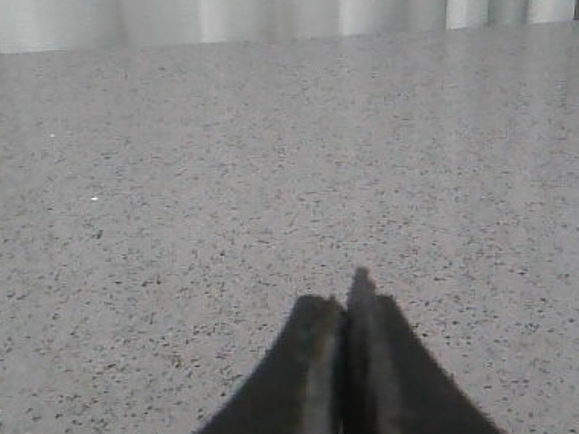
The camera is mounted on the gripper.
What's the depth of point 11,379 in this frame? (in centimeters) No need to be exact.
34cm.
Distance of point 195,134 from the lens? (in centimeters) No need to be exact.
54cm.
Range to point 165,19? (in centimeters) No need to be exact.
71cm.
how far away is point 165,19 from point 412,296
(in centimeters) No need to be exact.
44cm.
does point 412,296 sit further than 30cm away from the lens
Yes.
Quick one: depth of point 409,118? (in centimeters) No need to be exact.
55cm.
